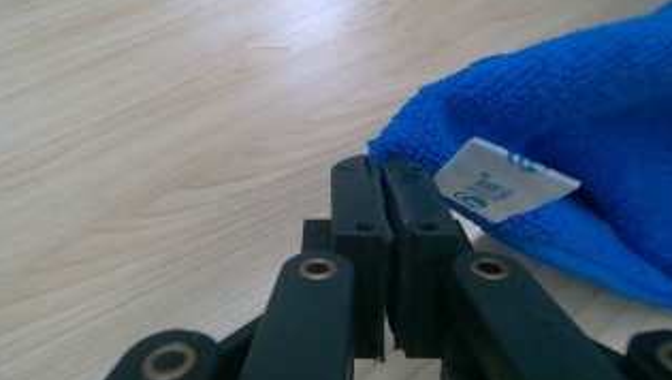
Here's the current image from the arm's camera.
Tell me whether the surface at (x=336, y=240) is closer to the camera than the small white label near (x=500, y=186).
yes

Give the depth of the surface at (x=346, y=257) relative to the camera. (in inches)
3.1in

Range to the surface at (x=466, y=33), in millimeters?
257mm

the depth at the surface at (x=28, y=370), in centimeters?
15.1cm

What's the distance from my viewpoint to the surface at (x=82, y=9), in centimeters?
26.3cm

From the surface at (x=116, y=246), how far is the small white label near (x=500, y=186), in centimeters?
14.1cm

